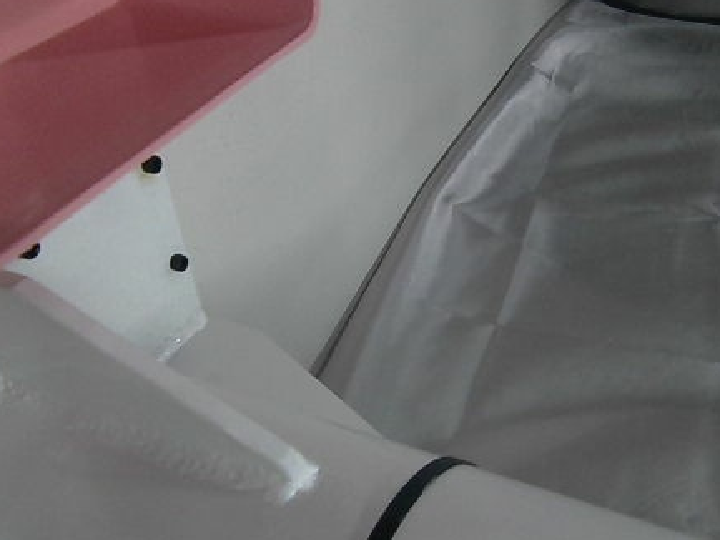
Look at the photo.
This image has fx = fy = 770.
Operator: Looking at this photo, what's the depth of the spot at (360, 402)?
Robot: ~61.3 cm
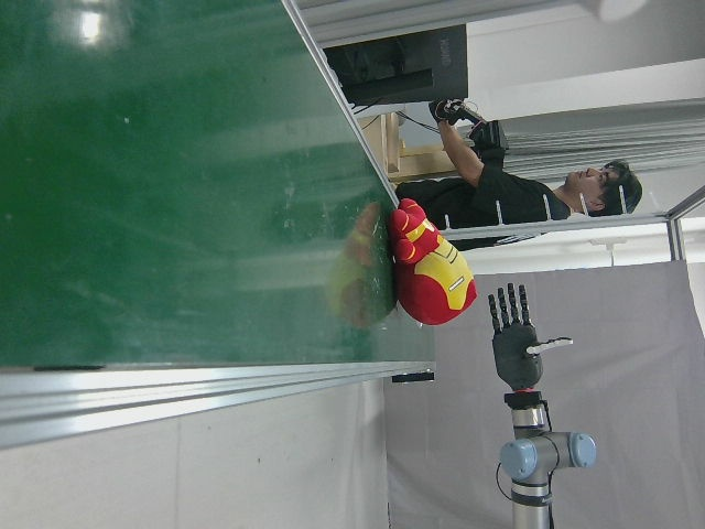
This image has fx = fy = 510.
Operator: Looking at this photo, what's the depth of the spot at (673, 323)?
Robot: ~154.2 cm
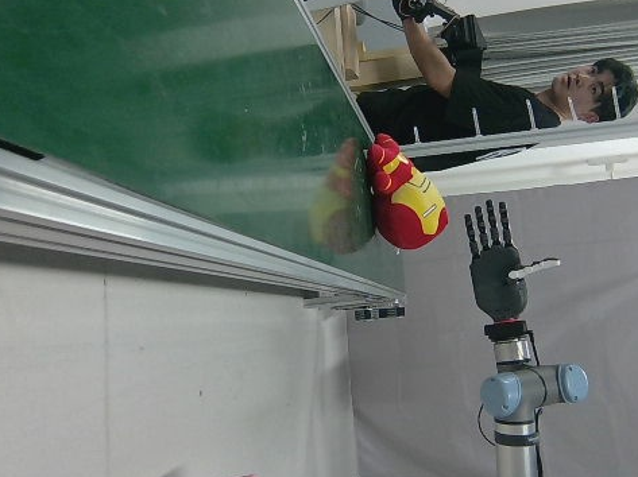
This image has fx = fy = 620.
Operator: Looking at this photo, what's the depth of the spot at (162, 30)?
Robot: ~31.6 cm
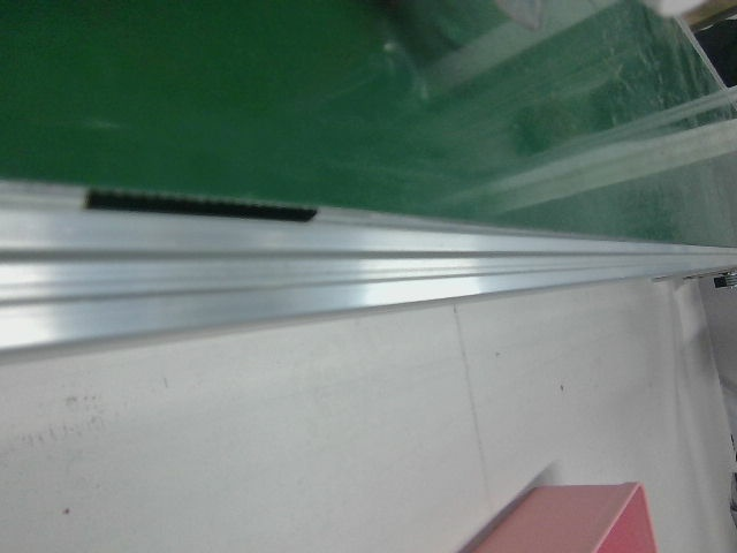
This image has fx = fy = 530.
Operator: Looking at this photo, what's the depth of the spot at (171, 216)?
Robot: ~9.3 cm
